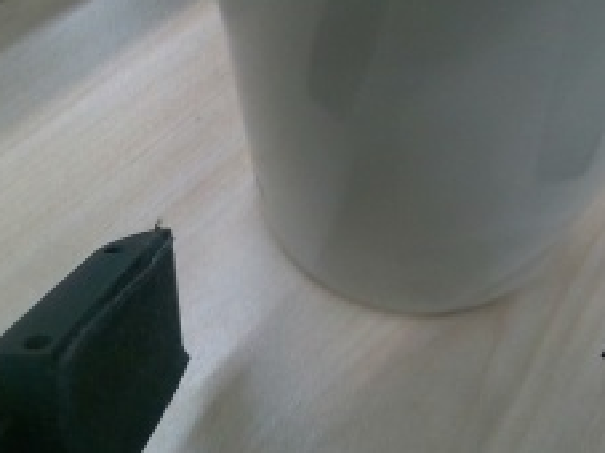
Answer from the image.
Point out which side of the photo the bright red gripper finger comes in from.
The gripper finger coming in from the left is black, not bright red.
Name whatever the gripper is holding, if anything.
Nothing that can be seen
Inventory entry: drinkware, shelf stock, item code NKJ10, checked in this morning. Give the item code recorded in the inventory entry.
The item code recorded is NKJ10.
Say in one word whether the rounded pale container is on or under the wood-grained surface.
On
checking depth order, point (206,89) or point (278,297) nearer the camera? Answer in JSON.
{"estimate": "point (278,297)"}
